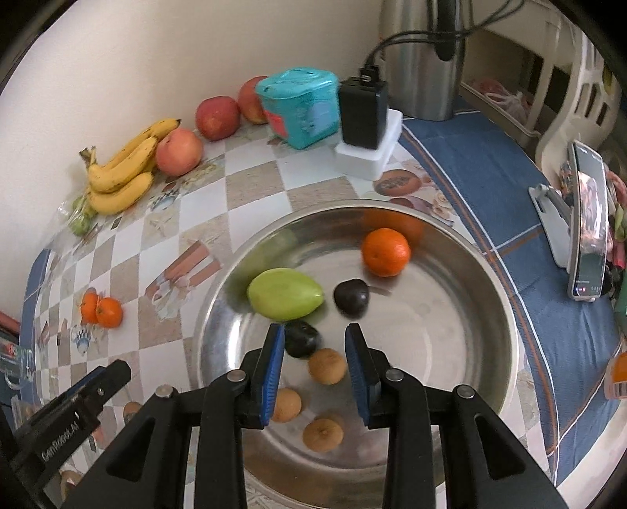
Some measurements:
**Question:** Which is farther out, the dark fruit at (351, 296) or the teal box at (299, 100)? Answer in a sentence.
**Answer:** The farther one is the teal box.

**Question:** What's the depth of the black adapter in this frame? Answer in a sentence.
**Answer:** I'd estimate 160 mm.

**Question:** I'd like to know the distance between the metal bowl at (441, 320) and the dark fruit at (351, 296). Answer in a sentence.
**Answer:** I get 75 mm.

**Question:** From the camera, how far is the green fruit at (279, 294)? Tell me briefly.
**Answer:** Around 162 mm.

